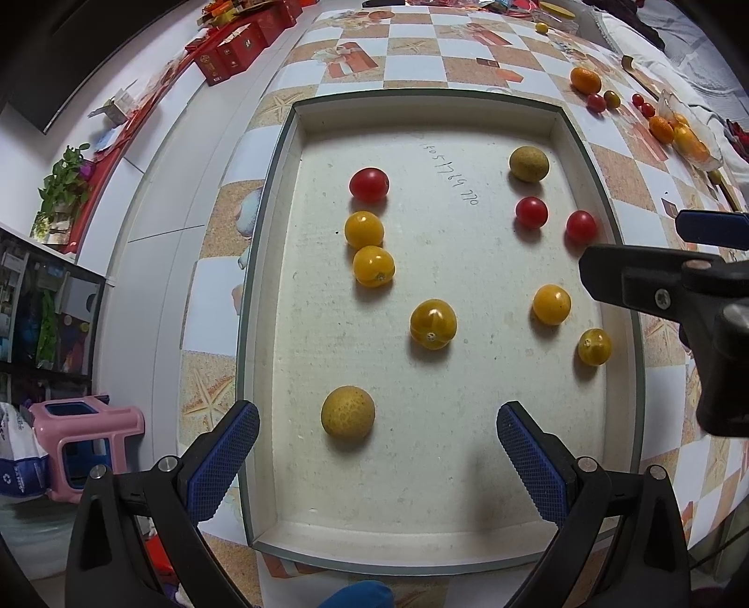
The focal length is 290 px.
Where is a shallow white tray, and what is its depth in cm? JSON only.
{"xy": [281, 197], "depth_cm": 16.7}
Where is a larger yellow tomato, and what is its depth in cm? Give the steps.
Position in the image: (433, 324)
Edges: (433, 299), (433, 350)
Apparent size = 350 - 299 = 51 px
Real size ~ 2.5 cm
Depth = focal length * real size / apparent size = 290 * 2.5 / 51 = 14.2 cm
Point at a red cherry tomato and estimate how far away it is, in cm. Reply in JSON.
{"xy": [369, 184], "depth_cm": 15.5}
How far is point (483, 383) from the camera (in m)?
0.142
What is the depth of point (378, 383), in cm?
14.9
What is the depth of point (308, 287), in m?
0.166
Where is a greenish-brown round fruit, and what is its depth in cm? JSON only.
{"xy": [529, 162], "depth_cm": 14.5}
